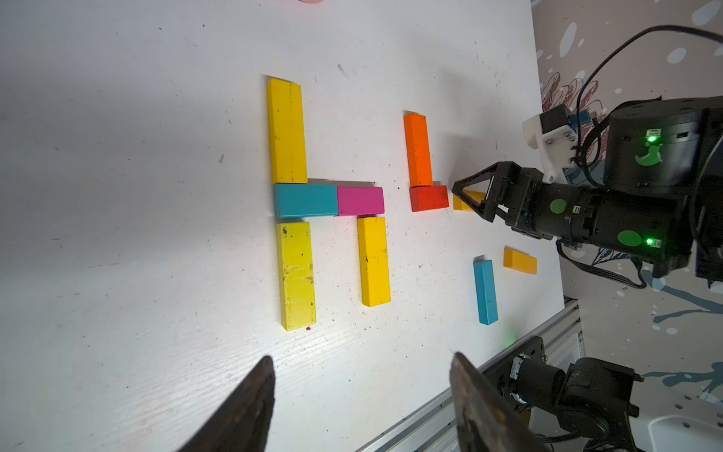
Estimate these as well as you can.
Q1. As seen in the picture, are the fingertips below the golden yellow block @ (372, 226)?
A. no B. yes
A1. B

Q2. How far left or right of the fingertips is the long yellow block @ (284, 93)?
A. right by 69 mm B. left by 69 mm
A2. B

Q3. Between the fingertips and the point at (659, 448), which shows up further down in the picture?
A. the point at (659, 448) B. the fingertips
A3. A

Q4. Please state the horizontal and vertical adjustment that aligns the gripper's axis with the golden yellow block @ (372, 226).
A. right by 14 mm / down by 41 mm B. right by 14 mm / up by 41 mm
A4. A

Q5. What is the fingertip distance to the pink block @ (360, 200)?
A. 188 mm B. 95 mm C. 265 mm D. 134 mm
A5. A

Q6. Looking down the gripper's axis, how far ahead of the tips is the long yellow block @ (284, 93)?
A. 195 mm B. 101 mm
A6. A

